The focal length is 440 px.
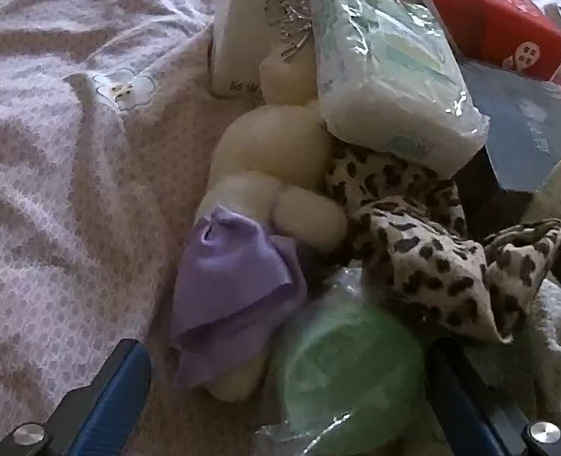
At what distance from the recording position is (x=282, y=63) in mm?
143

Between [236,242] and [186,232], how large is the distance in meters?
0.05

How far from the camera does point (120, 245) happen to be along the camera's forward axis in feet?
0.46

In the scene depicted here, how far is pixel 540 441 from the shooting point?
0.07 meters

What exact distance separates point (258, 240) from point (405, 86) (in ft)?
0.19

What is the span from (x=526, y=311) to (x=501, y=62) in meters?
0.15

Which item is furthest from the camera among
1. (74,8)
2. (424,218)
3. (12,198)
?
(74,8)

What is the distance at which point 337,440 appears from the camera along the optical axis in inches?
3.56

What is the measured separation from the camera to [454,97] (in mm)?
122

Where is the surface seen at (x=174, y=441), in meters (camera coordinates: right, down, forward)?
(-0.031, 0.061, 0.113)

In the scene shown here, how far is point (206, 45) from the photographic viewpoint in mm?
206

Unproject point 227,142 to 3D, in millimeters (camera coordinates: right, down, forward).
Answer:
(-17, -26, 134)

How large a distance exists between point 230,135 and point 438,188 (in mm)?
71

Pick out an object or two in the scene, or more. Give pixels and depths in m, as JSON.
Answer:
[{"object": "wrapped tissue pack", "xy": [386, 67], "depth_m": 0.111}, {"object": "leopard-print cloth", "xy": [422, 244], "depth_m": 0.094}, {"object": "cream plush toy", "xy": [273, 152], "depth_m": 0.126}, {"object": "purple cloth", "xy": [230, 293], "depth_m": 0.103}]

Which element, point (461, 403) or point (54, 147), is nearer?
point (461, 403)

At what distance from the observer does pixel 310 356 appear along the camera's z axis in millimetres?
96

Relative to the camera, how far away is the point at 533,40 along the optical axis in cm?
17.5

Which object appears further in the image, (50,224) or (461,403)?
(50,224)
